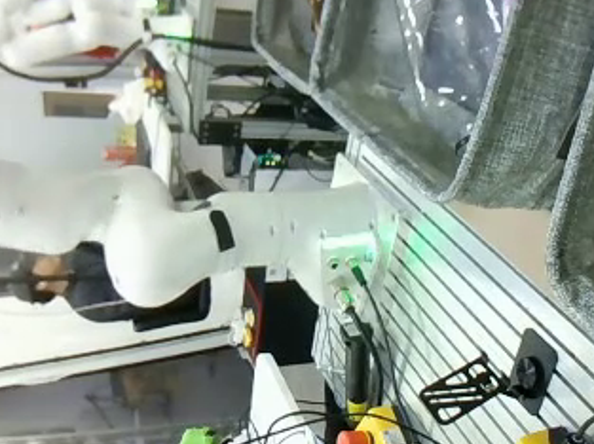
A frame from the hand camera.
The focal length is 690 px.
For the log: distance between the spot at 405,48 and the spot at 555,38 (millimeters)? ~275 mm
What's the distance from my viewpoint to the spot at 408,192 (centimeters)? ~94.5 cm
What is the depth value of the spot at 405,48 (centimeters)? ~61.7 cm
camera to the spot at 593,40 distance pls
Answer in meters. ~0.354 m
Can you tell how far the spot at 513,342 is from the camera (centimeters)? ~72.6 cm
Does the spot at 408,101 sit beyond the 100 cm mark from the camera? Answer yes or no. no
